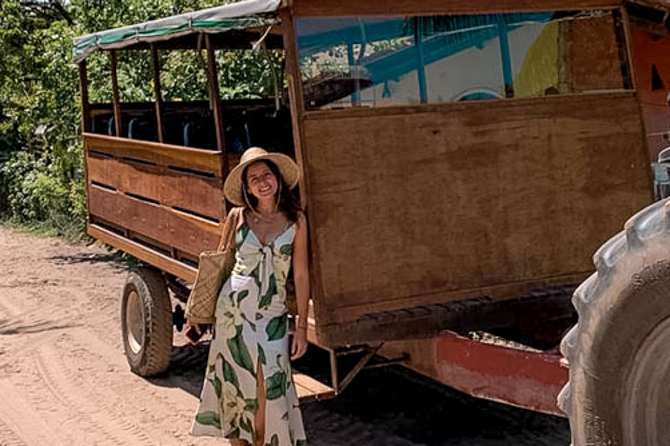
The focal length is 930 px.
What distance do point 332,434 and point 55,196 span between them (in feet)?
49.3

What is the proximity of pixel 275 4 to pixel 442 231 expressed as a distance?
1478mm

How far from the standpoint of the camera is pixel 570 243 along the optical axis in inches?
208

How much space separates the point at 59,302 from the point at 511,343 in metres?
7.42

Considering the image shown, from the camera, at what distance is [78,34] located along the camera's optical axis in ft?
46.3

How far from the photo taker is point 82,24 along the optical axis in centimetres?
1415

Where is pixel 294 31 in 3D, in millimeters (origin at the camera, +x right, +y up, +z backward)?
(-211, 988, -4797)

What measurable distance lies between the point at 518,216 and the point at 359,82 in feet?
3.76

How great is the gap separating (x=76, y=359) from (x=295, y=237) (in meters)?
4.19

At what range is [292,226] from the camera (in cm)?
472

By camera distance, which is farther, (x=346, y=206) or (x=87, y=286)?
(x=87, y=286)

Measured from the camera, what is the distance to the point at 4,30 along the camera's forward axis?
17.3 metres

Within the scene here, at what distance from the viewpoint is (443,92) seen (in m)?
5.14

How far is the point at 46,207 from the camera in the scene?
22675 millimetres

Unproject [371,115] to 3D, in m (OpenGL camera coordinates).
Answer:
(0.19, 0.56, -4.91)

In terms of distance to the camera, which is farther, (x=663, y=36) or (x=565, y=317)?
(x=663, y=36)

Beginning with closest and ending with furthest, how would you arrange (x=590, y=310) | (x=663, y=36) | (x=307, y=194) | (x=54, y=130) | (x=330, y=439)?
(x=590, y=310), (x=307, y=194), (x=330, y=439), (x=663, y=36), (x=54, y=130)

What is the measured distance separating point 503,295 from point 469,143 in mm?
842

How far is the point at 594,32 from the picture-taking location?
5.52 metres

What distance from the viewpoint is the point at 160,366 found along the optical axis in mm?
7251

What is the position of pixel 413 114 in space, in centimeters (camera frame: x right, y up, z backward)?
(41, 58, -501)

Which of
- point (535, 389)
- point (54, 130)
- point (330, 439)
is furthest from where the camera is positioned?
point (54, 130)

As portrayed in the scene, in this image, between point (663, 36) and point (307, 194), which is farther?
point (663, 36)
